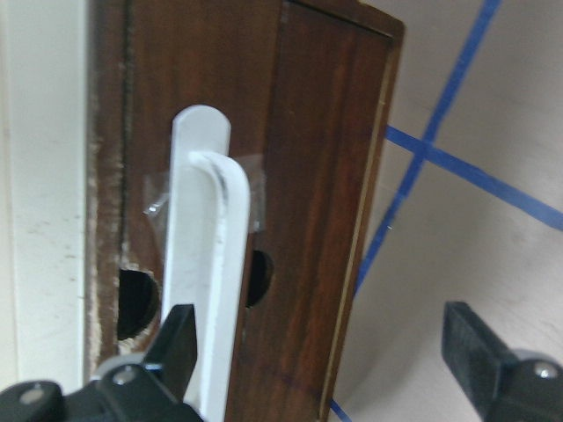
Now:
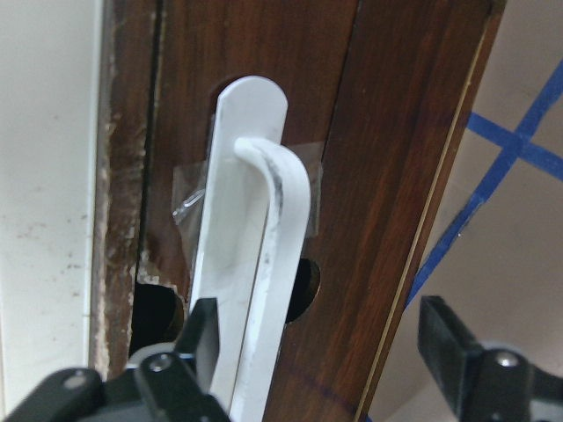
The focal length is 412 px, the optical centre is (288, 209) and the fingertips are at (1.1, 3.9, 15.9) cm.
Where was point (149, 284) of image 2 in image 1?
[130, 270]
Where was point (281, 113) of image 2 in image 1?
[225, 132]
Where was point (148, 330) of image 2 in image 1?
[131, 308]
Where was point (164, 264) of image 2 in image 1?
[142, 253]
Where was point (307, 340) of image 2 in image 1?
[267, 325]
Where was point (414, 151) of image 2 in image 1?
[343, 159]
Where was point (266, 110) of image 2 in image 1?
[212, 130]
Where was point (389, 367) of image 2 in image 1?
[346, 351]
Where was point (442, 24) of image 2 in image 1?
[351, 58]
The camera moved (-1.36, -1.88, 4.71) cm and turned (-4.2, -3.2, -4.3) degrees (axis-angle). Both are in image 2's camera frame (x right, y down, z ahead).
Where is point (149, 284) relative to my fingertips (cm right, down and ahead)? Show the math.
Same point in image 1: (130, 270)
Lens distortion: small
Without the rotation = (130, 270) rotated by (4.2, 3.2, 4.3) degrees = (154, 228)
Parallax in y = 228 - 284 = -56 px
Pixels from centre = 228 - 209 = 19 px
Depth = (focal length × move down - pixels from centre × move ahead) / parallax = (412 × (-1.88) - 19 × 4.71) / (-56) = (-774.56 - 89.49) / (-56) = -864.05 / (-56) = 15.4 cm
Right of the camera = (x - centre x) × depth / focal length = (149 - 288) × 15.4 / 412 = -5.2 cm
Down from the camera = (y - centre y) × depth / focal length = (284 - 209) × 15.4 / 412 = 2.8 cm
From the fingertips = (right, down, depth) - fingertips = (-5.2, 2.8, 15.4) - (1.1, 3.9, 15.9) = (-6.3, -1.1, -0.5) cm
Would the fingertips close on that exact spot? no
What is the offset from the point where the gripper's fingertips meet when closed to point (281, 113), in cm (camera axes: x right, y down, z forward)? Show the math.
Same point in image 1: (225, 132)
Lens distortion: small
Without the rotation = (225, 132) rotated by (4.2, 3.2, 4.3) degrees = (255, 97)
Parallax in x = 255 - 281 = -26 px
Pixels from centre = 255 - 288 = -33 px
Depth = (focal length × move right - pixels from centre × move ahead) / parallax = (412 × (-1.36) - (-33) × 4.71) / (-26) = (-560.32 - (-155.43)) / (-26) = -404.89 / (-26) = 15.6 cm
Right of the camera = (x - centre x) × depth / focal length = (281 - 288) × 15.6 / 412 = -0.3 cm
Down from the camera = (y - centre y) × depth / focal length = (113 - 209) × 15.6 / 412 = -3.6 cm
From the fingertips = (right, down, depth) - fingertips = (-0.3, -3.6, 15.6) - (1.1, 3.9, 15.9) = (-1.4, -7.5, -0.3) cm
Would the fingertips close on that exact spot? no
